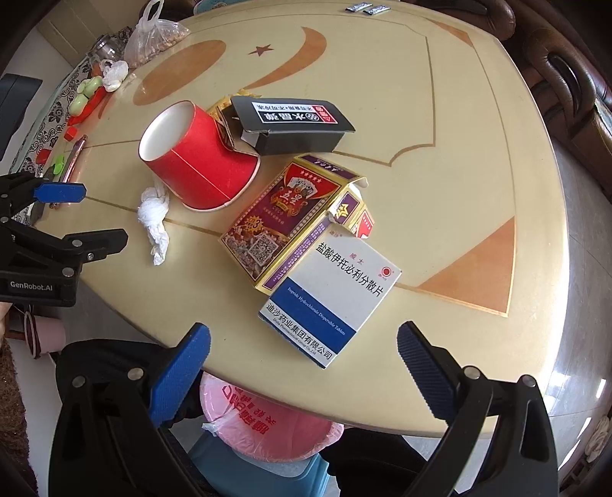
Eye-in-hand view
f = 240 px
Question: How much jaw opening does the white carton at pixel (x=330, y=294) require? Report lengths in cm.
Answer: 5.8 cm

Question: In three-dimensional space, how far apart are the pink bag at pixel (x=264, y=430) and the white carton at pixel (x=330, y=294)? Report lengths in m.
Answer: 0.441 m

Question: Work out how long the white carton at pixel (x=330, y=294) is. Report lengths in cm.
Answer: 8.2 cm

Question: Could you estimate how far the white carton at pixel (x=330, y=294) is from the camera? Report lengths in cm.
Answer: 15.1 cm

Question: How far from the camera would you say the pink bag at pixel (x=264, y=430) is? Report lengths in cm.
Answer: 40.2 cm

